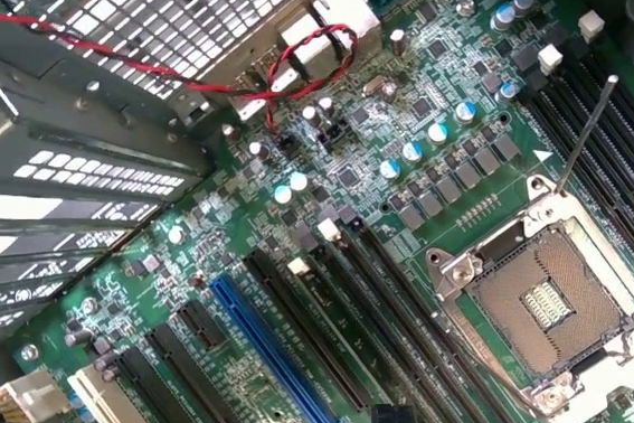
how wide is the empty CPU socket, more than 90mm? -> no
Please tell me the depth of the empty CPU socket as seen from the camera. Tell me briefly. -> 201mm.
